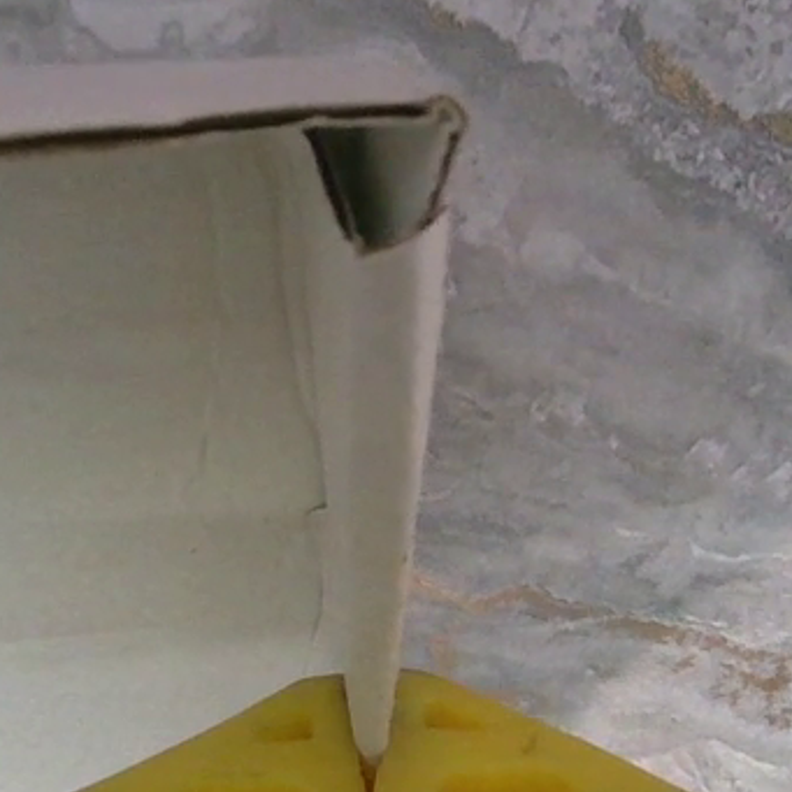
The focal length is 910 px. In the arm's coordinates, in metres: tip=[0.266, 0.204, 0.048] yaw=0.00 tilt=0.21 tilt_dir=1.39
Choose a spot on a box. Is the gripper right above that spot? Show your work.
Box: pixel (22, 377)
Where the gripper would land: (357, 593)
Offset right in the picture ~ -0.040 m
Offset up in the picture ~ 0.033 m
Picture right, in the arm's axes = (cos(yaw), sin(yaw)) = (cos(0.00), sin(0.00)) = (1.000, 0.000)
Picture up, in the arm's axes = (-sin(yaw), cos(yaw)) = (0.000, 1.000)
Move = offset right * picture right + offset up * picture up = -0.040 * (1.000, 0.000) + 0.033 * (0.000, 1.000) = (-0.040, 0.033) m
New position = tip + move = (0.266, 0.204) + (-0.040, 0.033) = (0.226, 0.237) m
Length of the move = sqrt((-0.040)**2 + 0.033**2) = 0.052 m
Lined up (within 0.02 m)? 0.052 >= 0.02, so no
